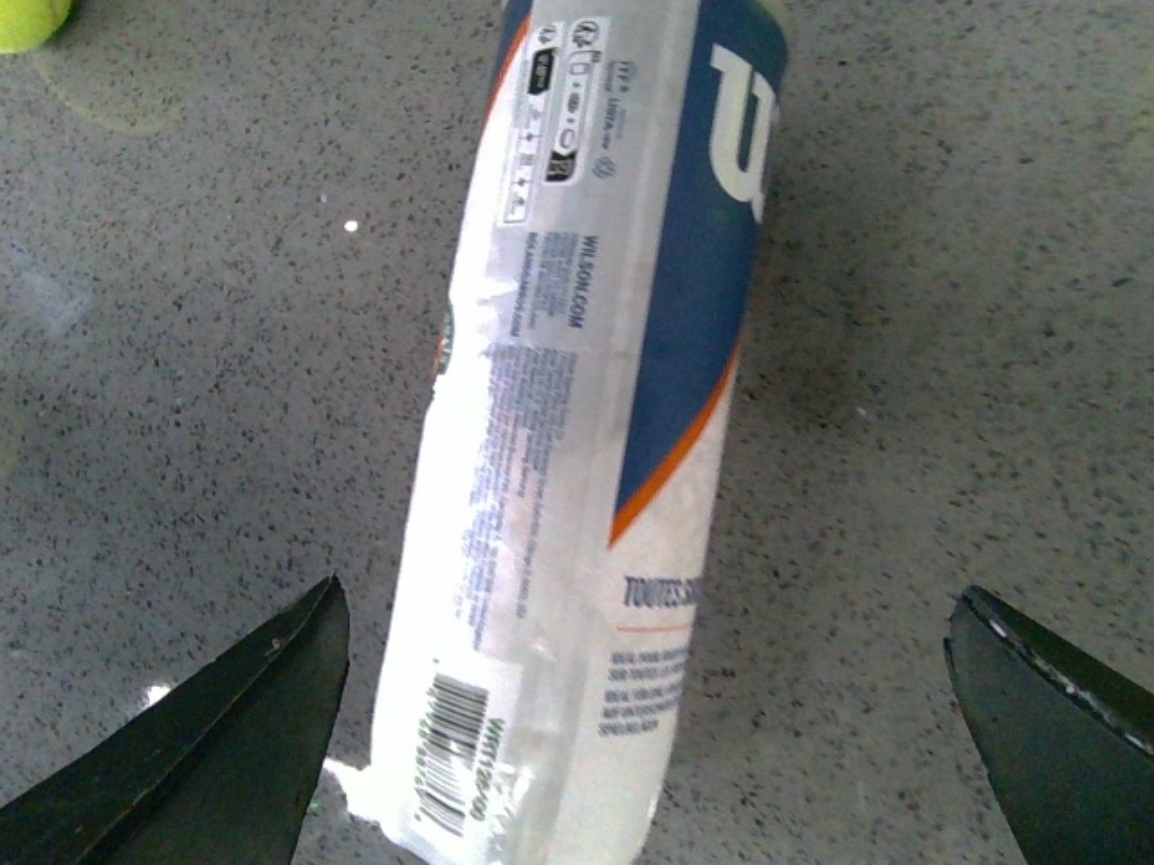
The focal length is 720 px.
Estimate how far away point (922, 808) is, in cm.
18.5
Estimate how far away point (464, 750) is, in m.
0.15
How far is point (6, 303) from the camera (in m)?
0.30
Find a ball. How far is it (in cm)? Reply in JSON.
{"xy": [33, 31], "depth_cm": 28.8}
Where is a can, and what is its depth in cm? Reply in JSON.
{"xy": [570, 460], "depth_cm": 14.9}
